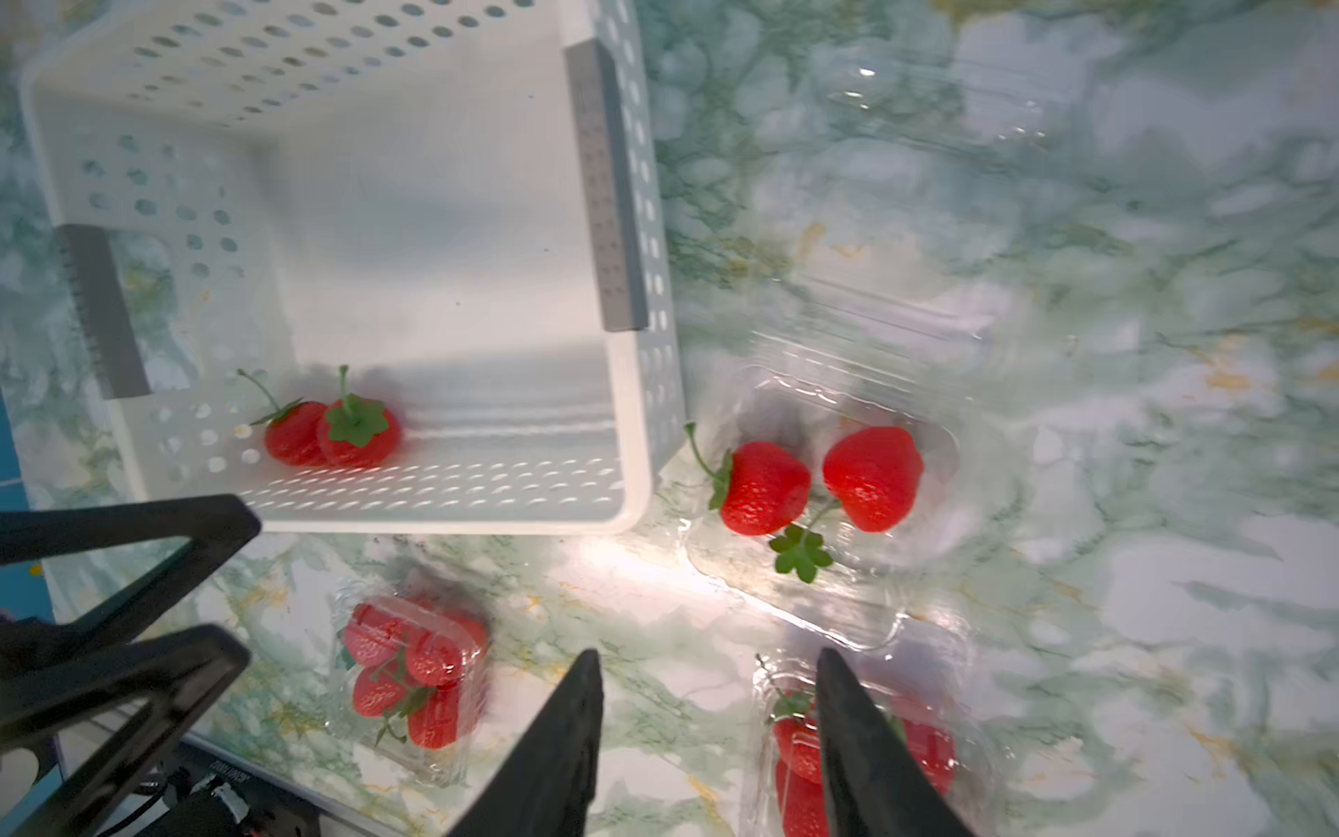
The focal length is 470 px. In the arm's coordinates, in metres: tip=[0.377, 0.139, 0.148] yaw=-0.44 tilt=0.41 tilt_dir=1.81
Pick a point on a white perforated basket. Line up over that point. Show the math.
White perforated basket: pixel (639, 407)
Where the gripper would land: (755, 504)
Gap right in the picture ~ -0.034 m
Gap up in the picture ~ 0.042 m
Picture right, in the arm's axes = (cos(yaw), sin(yaw)) = (cos(-0.44), sin(-0.44)) = (0.905, -0.426)
Picture up, in the arm's axes = (-sin(yaw), cos(yaw)) = (0.426, 0.905)
Move = gap right * picture right + gap up * picture up = -0.034 * (0.905, -0.426) + 0.042 * (0.426, 0.905) = (-0.013, 0.052) m
Goal = tip + move = (0.377, 0.139) + (-0.013, 0.052) = (0.364, 0.191) m
Distance to move = sqrt((-0.013)**2 + 0.052**2) = 0.054 m
Lined up to begin with (within 0.02 m)? 0.054 >= 0.02, so no
